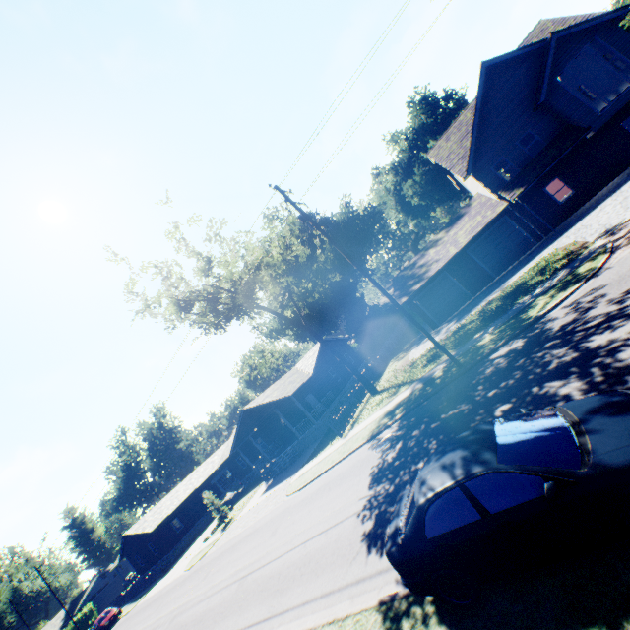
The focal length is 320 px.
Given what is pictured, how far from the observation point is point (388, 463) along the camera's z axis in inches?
467

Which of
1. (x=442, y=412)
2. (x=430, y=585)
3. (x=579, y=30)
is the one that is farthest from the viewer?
(x=579, y=30)

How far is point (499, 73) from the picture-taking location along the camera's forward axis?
2089cm

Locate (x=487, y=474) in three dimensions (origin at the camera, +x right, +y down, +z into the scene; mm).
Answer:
(2515, 2329, 4586)

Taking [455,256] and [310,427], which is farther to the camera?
[310,427]

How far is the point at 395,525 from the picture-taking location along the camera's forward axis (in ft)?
19.7

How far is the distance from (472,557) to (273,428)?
34.2 meters

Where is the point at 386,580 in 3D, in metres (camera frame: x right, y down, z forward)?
(1.57, 5.83, 6.92)

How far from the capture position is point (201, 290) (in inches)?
988

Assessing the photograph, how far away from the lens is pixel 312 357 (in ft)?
115

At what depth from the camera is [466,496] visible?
4.74 metres

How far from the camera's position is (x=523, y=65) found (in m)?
20.3

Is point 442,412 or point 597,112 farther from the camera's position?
point 597,112

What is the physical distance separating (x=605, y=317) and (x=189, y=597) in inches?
983

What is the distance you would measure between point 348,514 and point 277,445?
2799cm

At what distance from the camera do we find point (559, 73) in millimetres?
18859

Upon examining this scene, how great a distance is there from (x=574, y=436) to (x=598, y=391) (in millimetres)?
2943

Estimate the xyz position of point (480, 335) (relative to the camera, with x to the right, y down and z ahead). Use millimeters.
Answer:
(8022, 976, 15234)

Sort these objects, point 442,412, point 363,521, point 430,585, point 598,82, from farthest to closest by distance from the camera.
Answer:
1. point 598,82
2. point 442,412
3. point 363,521
4. point 430,585

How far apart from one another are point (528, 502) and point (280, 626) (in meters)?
8.51

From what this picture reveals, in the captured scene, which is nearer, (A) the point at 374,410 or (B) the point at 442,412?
(B) the point at 442,412

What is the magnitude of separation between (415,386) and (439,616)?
40.4 feet

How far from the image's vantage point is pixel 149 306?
21656 mm
